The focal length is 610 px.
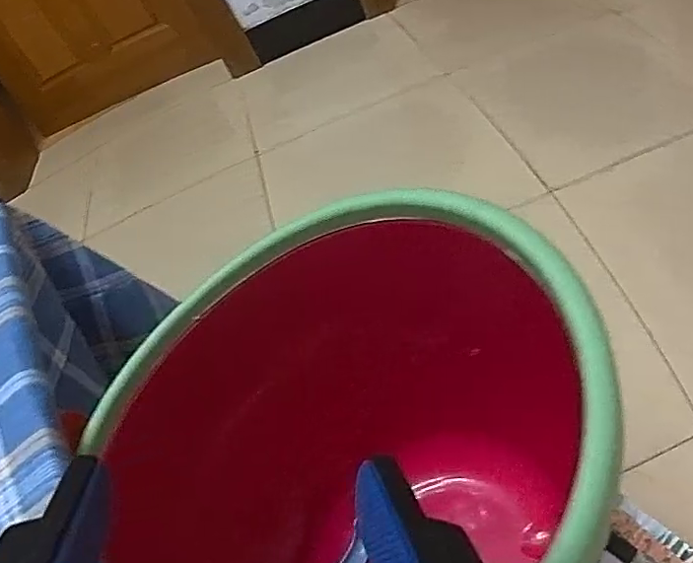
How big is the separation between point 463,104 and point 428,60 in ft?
0.813

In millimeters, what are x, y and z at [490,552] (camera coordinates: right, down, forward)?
(111, 191, 398)

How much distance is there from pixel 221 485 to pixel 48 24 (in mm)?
1931

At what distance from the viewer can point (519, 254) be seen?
0.236 metres

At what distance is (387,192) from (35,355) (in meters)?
0.203

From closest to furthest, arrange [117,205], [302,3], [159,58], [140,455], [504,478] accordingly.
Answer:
[140,455], [504,478], [117,205], [302,3], [159,58]

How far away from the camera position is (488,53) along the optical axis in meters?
1.385

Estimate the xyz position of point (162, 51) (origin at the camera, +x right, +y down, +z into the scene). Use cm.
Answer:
(-58.9, -78.0, 186.0)

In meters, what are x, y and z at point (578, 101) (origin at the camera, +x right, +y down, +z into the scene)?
(0.493, -0.372, 1.160)

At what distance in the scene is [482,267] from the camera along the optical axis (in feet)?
0.896

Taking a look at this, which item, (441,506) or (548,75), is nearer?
(441,506)

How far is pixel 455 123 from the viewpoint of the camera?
4.071 ft

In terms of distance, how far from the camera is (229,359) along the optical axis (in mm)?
340

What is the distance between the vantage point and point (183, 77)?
190.1cm

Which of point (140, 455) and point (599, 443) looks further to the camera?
point (140, 455)

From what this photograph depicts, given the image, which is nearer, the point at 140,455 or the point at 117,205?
the point at 140,455

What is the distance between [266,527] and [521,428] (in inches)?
7.18

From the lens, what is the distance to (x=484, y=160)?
1.134m

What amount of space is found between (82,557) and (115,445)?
215 millimetres

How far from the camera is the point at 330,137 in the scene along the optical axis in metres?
1.357

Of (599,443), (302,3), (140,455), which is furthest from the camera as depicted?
(302,3)

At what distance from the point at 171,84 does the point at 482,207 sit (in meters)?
1.887

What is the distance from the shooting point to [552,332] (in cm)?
24.4
